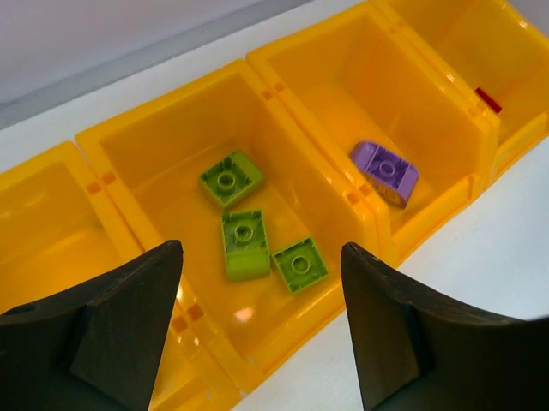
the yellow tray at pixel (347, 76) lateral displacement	76 mm right.
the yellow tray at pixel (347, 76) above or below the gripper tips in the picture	Above.
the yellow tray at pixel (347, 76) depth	310 mm.
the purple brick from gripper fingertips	171 mm.
